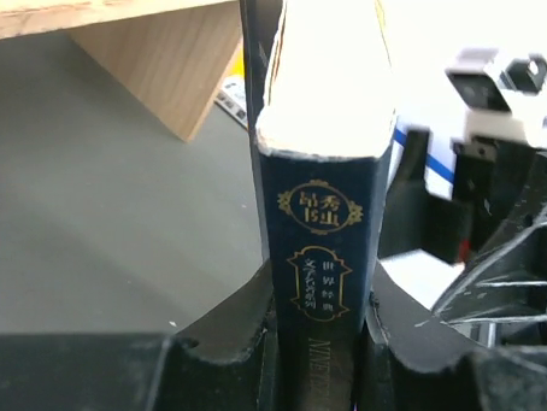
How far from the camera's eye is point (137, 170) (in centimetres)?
50.1

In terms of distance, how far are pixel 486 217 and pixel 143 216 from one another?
0.312 m

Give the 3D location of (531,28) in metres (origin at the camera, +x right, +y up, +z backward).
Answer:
(0.383, 0.263, -0.653)

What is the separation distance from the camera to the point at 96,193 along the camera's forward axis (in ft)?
1.510

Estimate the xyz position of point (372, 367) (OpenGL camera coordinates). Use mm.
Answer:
(15, -25, -71)

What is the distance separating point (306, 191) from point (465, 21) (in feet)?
2.437

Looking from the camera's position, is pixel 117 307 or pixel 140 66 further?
pixel 140 66

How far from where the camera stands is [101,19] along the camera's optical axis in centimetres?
28.4

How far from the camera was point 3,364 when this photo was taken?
3.5 cm

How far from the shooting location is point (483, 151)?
332mm

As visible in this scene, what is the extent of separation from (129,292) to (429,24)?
0.593 meters

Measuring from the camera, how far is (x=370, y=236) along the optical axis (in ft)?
0.226

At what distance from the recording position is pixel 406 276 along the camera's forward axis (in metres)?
0.587

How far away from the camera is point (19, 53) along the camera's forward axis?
0.522 metres

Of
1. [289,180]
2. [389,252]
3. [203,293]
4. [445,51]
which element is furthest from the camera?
[445,51]

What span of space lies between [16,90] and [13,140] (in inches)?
2.65

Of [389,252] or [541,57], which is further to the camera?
[389,252]

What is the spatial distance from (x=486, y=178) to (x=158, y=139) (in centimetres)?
35.8

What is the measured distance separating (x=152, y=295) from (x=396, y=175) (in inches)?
9.20

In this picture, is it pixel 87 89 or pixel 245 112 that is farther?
pixel 245 112

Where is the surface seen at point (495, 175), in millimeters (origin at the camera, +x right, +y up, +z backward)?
(152, 21, -308)

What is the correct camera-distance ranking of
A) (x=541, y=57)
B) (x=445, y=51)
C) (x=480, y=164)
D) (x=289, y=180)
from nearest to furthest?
(x=289, y=180)
(x=541, y=57)
(x=480, y=164)
(x=445, y=51)

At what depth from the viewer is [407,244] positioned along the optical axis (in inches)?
14.54
